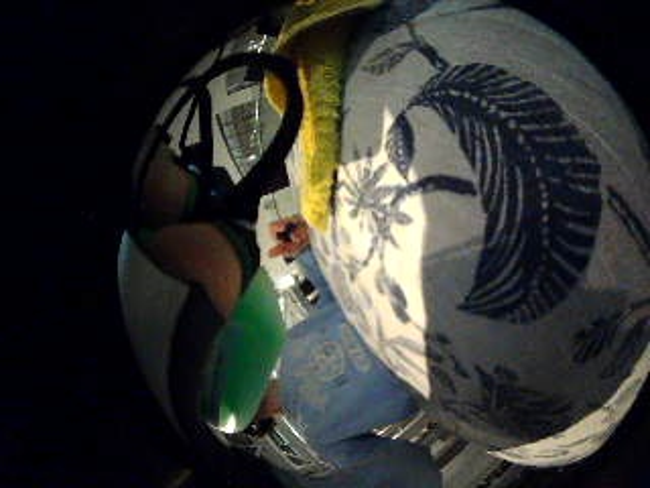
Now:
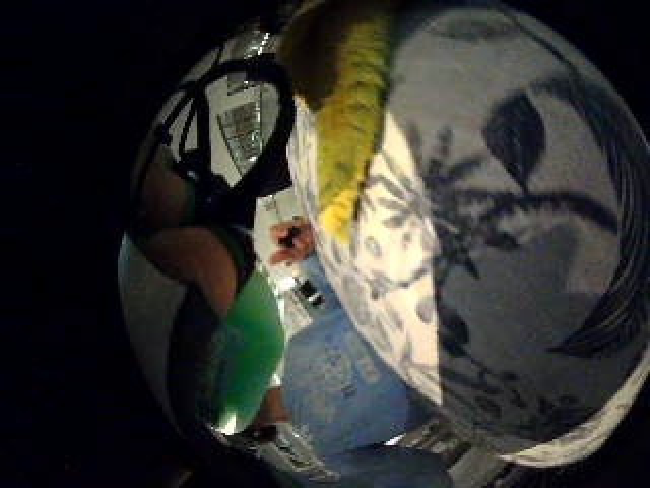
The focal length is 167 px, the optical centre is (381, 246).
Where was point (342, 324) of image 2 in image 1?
[335, 316]
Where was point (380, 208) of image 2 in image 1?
[345, 204]
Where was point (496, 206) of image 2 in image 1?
[396, 195]
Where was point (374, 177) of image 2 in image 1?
[340, 182]
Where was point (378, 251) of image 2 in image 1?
[348, 238]
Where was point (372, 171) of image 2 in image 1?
[339, 178]
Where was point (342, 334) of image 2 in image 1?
[335, 326]
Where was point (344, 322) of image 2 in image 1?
[337, 315]
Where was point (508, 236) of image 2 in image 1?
[405, 215]
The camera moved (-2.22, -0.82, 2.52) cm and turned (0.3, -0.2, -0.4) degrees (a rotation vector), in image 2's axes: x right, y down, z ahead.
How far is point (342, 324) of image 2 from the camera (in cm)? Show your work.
In image 1: (335, 316)
Lens distortion: too large to triangulate
Estimated depth ≈ 41.2 cm
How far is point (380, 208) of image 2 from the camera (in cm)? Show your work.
In image 1: (345, 204)
Lens distortion: small
With the camera's turn undone = (345, 204) rotated by (-0.3, 0.2, 0.4) degrees = (346, 205)
Parallax in x = 346 - 380 = -34 px
Pixels from centre = 346 - 381 = -35 px
Depth = (focal length · move right - pixels from centre · move ahead) / parallax = (167 · (-2.22) - (-35) · 2.52) / (-34) = (-370.74 - (-88.2)) / (-34) = -282.54 / (-34) = 8.3 cm
